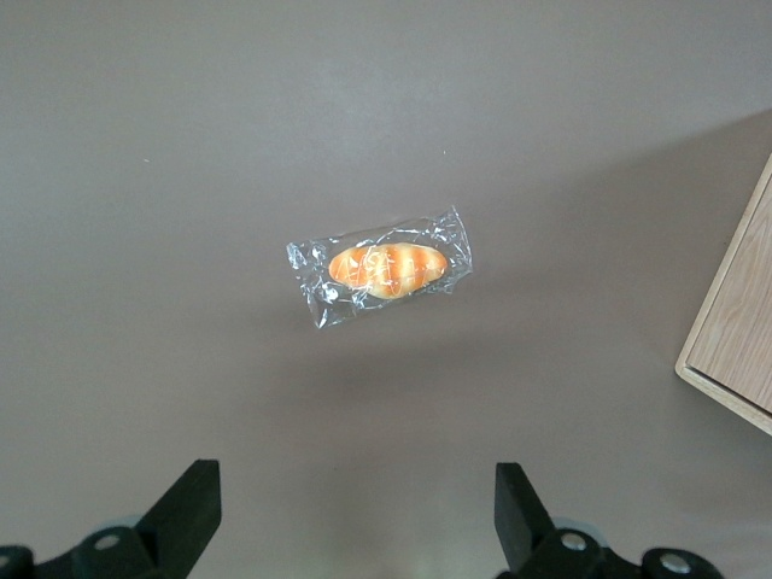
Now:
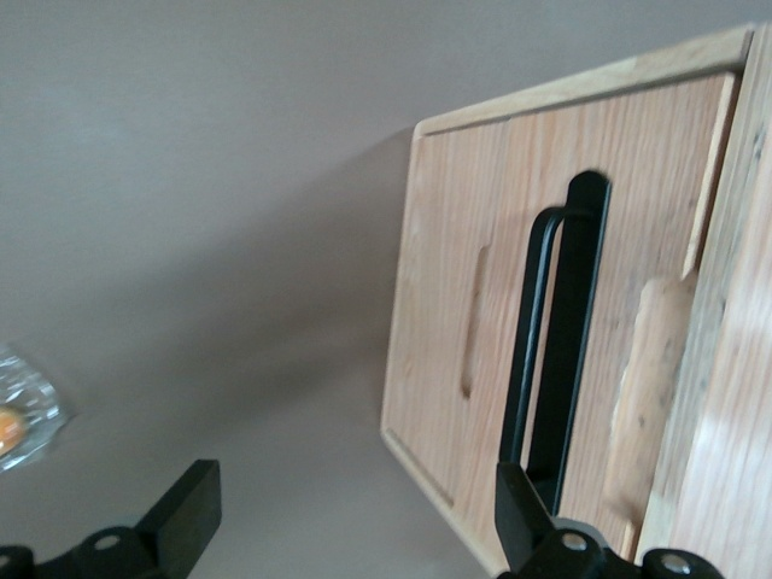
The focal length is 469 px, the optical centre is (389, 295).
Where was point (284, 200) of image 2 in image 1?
[663, 148]
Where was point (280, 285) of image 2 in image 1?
[636, 216]
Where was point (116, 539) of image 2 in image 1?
on the gripper
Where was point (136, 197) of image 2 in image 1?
[562, 123]
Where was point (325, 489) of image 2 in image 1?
[613, 400]
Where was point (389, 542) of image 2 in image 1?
[647, 473]
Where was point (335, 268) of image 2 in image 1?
[684, 215]
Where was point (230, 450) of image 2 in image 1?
[556, 337]
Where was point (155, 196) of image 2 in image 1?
[574, 124]
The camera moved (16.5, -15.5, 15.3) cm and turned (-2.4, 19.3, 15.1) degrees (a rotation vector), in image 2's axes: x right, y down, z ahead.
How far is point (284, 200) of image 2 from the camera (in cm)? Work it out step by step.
Same point in image 1: (663, 148)
Lens distortion: small
Without the rotation = (663, 148) rotated by (2.4, -19.3, -15.1) degrees = (441, 103)
Disparity in x = 441 - 284 = 157 px
Pixels from centre = 441 - 389 = 52 px
Depth = (focal length · move right - pixels from centre · move ahead) / disparity = (469 · 16.5 - 52 · 15.3) / 157 = (7738.5 - 795.6) / 157 = 6942.9 / 157 = 44.2 cm
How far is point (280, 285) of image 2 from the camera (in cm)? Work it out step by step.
Same point in image 1: (636, 216)
Lens distortion: small
Without the rotation = (636, 216) rotated by (2.4, -19.3, -15.1) degrees = (434, 168)
Disparity in x = 434 - 280 = 154 px
Pixels from centre = 434 - 389 = 45 px
Depth = (focal length · move right - pixels from centre · move ahead) / disparity = (469 · 16.5 - 45 · 15.3) / 154 = (7738.5 - 688.5) / 154 = 7050 / 154 = 45.8 cm
